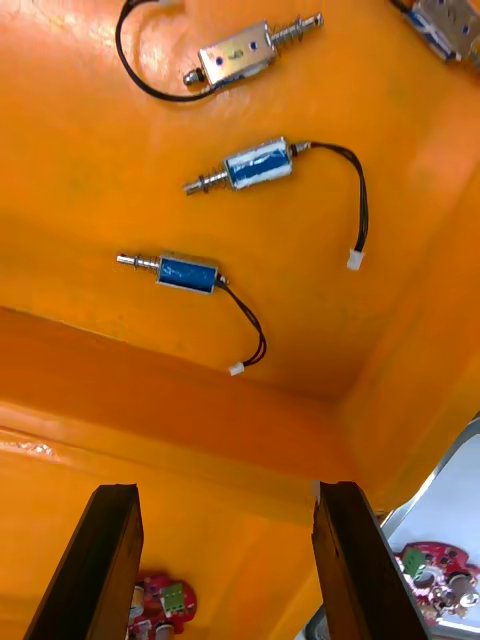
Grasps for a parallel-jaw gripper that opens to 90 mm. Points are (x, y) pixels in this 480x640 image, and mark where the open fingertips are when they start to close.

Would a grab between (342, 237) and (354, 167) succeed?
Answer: No

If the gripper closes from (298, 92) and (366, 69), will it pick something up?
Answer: No

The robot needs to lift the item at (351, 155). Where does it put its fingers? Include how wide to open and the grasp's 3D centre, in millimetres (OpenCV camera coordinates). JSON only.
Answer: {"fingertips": [[319, 203], [381, 187]], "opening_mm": 30, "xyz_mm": [57, -55, 188]}

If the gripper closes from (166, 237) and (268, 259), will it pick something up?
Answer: No

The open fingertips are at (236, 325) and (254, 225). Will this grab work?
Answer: No

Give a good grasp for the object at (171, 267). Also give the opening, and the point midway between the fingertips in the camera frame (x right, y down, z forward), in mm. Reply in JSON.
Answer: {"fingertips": [[182, 302], [194, 236]], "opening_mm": 37, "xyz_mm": [-22, -21, 209]}

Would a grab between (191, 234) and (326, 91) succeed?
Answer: Yes

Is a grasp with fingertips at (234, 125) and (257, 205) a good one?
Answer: Yes

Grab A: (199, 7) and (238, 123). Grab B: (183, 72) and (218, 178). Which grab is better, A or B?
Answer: A

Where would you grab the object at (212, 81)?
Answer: [[210, 17], [242, 110]]

